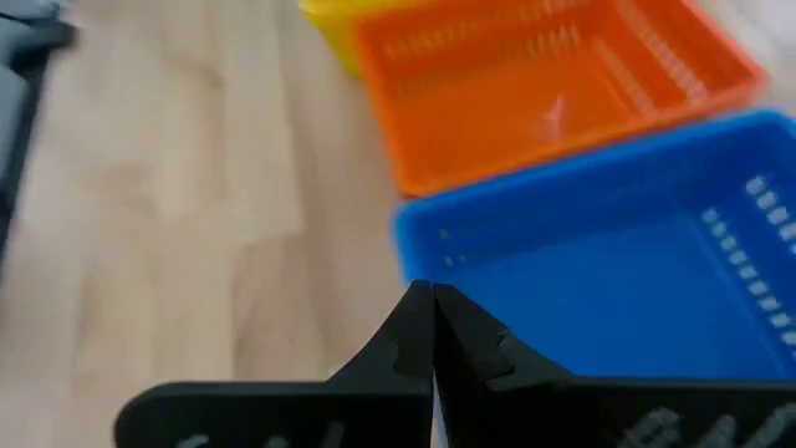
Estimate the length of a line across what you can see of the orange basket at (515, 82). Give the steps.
True size ≈ 15.6 cm
Edge pixels: (377, 112), (709, 20)
Size in the image = sqrt((709 - 377)^2 + (112 - 20)^2) = 345 px
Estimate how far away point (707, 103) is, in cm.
16.9
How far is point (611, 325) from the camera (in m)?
0.19
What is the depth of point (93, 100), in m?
0.32
